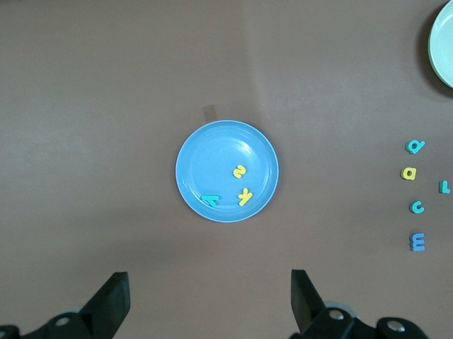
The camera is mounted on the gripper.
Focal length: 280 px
- How wide is the blue plate, so I know how far to open the claw? Use centimeters. Digits only.
= 20.0
- Guess how far the blue plate is from the lens. Use centimeters. Digits only.
= 54.4
